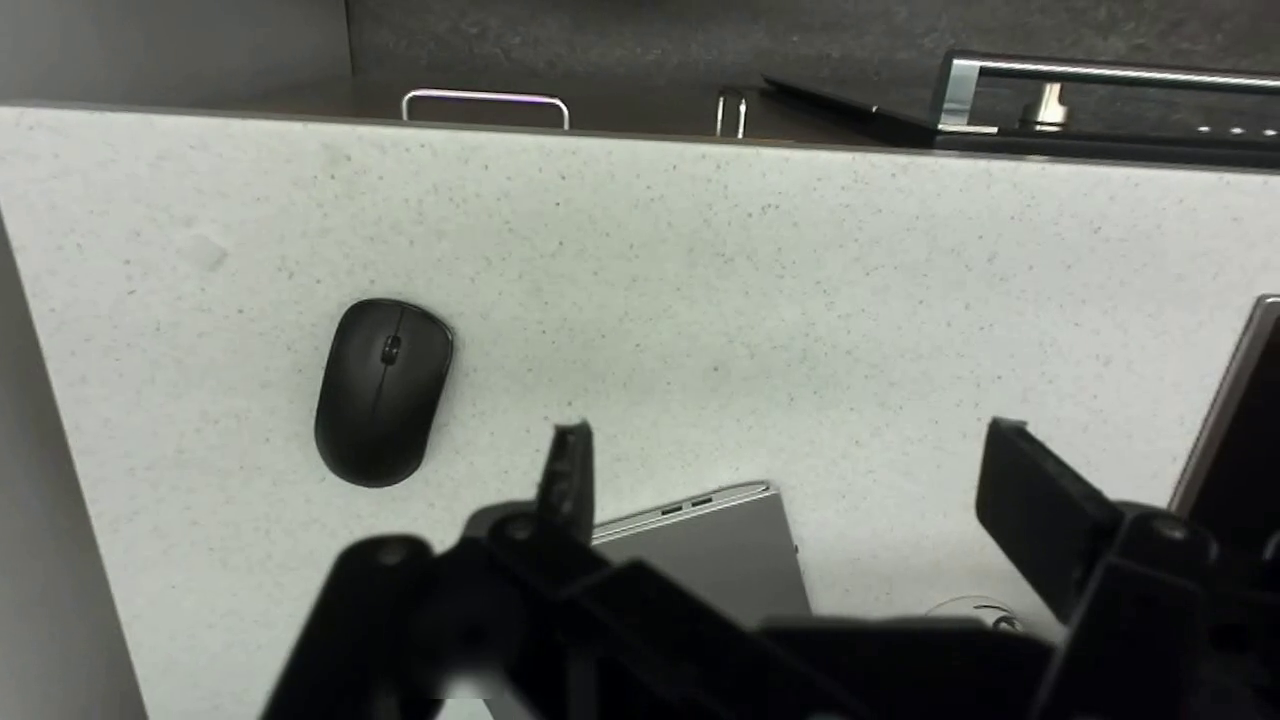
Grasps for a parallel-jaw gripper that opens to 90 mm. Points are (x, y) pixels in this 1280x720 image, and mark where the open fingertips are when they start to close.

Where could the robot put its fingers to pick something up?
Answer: [[309, 368], [456, 411]]

